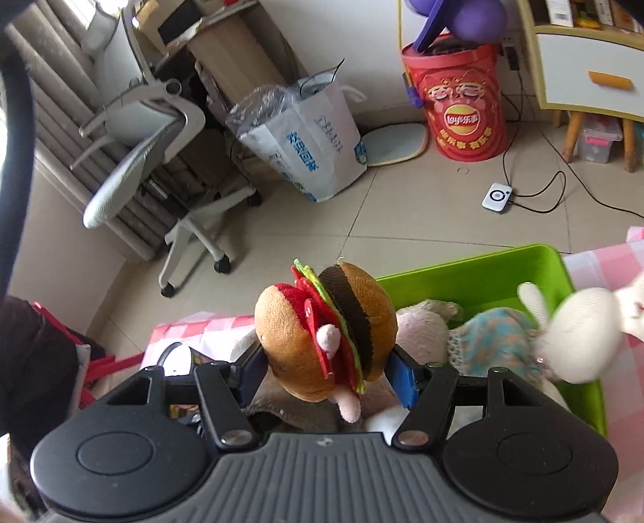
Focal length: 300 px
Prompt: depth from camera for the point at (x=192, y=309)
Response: From the look of it, the point at (x=192, y=309) is 100.3 centimeters from the camera.

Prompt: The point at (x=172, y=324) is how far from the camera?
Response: The point at (x=172, y=324) lies at roughly 46.1 centimeters from the camera.

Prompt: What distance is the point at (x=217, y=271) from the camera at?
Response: The point at (x=217, y=271) appears at a camera distance of 100.4 centimeters.

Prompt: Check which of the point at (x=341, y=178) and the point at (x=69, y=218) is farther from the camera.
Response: Of the point at (x=341, y=178) and the point at (x=69, y=218), the more distant from the viewpoint is the point at (x=69, y=218).

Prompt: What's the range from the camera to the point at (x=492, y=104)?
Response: The estimated depth of the point at (x=492, y=104) from the camera is 60.8 centimeters.

